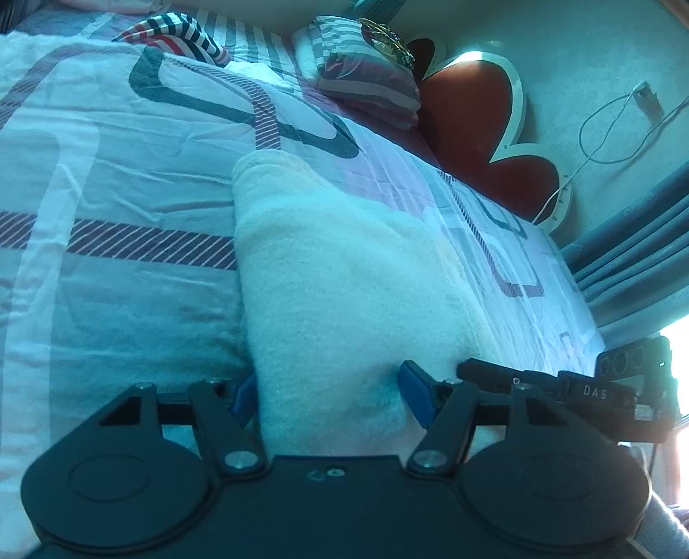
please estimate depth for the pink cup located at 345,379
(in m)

Pink cup not found

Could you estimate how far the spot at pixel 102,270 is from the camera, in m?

Approx. 0.126 m

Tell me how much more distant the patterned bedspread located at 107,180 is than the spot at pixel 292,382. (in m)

Approx. 0.022 m

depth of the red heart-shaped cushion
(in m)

Approx. 1.202 m

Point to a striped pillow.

366,73

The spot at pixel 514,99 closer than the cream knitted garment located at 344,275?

No

